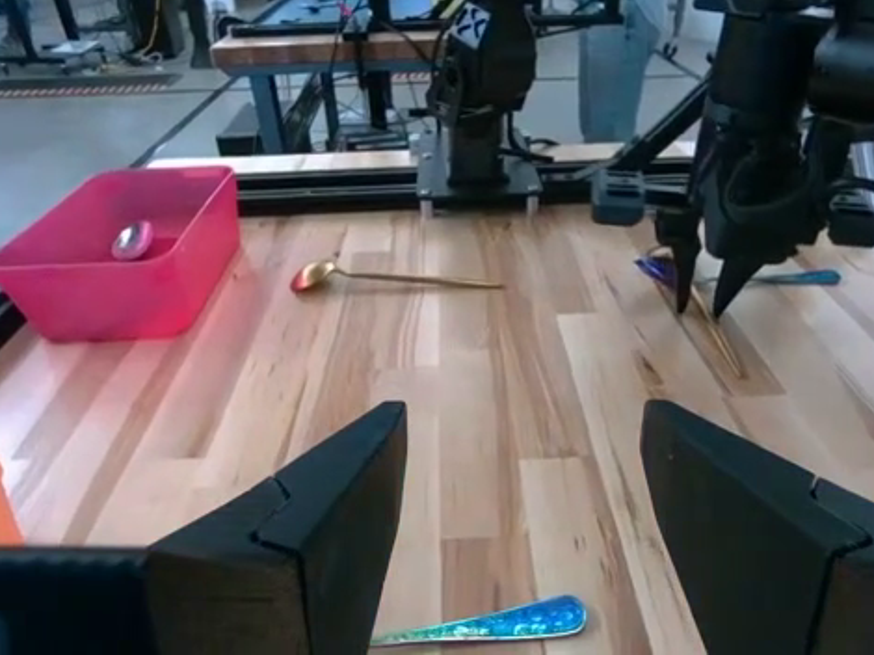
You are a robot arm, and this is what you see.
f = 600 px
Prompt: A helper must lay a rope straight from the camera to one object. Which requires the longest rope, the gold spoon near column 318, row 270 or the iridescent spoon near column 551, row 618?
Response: The gold spoon

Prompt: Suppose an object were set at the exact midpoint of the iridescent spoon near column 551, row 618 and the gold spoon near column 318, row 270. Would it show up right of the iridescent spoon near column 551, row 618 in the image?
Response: No

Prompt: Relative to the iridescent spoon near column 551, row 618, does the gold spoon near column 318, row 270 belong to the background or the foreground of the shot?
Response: The background

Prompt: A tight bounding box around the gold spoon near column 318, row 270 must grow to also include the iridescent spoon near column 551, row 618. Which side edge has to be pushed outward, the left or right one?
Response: Right

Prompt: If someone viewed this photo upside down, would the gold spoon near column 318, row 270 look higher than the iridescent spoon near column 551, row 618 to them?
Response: No

